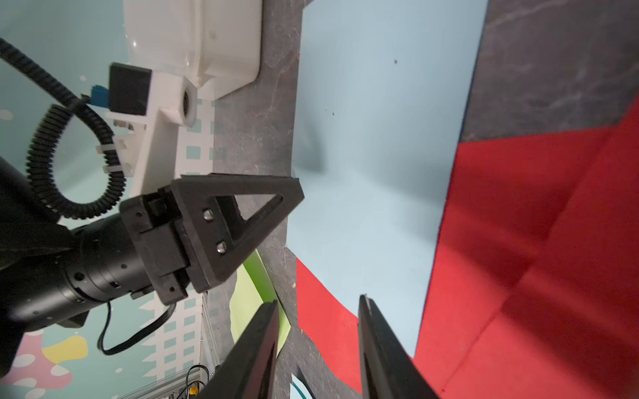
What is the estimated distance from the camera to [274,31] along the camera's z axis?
9.76 inches

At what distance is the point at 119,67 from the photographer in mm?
147

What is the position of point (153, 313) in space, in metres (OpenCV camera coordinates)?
(-0.436, 0.305, 0.605)

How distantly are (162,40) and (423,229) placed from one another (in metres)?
0.282

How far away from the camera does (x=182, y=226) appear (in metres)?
0.132

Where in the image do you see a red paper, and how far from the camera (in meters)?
[518,241], 0.086 meters

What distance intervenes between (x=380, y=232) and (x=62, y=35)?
57.7 centimetres

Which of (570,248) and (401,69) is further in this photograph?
(401,69)

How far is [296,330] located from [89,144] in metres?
0.509

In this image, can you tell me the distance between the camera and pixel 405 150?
0.124 metres

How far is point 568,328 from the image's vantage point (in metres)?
0.076

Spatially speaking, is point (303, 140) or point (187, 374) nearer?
point (303, 140)

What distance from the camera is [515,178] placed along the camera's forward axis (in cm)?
8.7

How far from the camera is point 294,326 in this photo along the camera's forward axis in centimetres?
23.1

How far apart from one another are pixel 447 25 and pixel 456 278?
0.111m

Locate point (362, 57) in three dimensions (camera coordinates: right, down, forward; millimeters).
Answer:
(32, -83, 146)

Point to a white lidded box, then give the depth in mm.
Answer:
(208,41), 232 mm

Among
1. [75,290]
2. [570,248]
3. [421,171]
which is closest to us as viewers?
[570,248]

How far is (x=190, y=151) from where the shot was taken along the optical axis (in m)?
0.533
